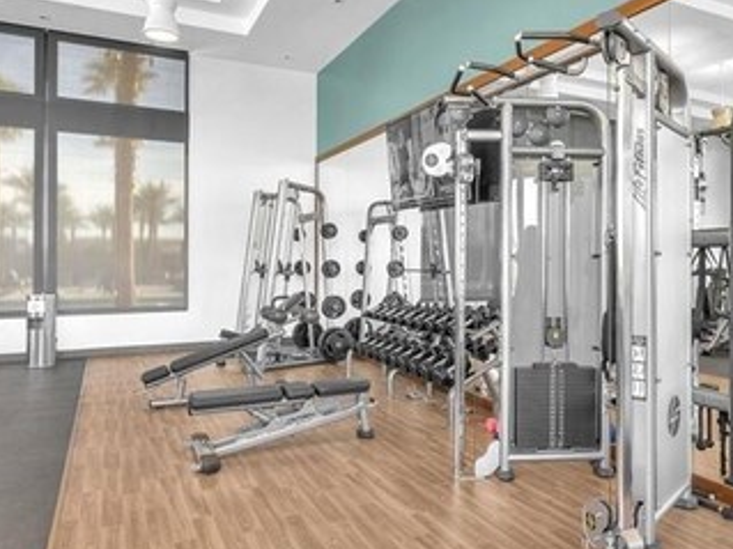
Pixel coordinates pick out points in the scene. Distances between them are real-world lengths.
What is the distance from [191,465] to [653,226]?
2.94 m

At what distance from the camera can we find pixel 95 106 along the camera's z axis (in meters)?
8.60

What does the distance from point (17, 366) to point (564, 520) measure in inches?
278

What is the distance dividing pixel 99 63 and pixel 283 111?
2348 millimetres

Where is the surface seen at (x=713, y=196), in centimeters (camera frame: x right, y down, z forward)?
(229, -51, 385)

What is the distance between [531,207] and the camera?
373 cm

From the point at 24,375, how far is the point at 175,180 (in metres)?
3.13

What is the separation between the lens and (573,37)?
8.64 ft

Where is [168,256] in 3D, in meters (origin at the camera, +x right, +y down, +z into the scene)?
(-2.58, -0.22, 9.00)

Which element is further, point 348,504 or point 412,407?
point 412,407

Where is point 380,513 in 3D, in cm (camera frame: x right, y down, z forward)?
(8, 115, 298)

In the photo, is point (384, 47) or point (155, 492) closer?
point (155, 492)

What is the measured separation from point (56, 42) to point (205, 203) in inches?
99.0

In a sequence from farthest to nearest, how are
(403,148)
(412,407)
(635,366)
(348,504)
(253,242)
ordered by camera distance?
(253,242) → (403,148) → (412,407) → (348,504) → (635,366)

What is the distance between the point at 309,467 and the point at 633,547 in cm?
203

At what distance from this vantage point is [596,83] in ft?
15.1

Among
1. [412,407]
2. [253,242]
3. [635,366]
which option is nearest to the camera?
[635,366]

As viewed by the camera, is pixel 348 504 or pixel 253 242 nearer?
pixel 348 504

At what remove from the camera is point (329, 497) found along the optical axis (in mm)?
3233

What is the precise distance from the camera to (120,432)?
469 centimetres

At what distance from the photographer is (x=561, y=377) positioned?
348 cm

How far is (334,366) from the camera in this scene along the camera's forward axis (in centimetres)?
727

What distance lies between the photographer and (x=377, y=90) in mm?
7283
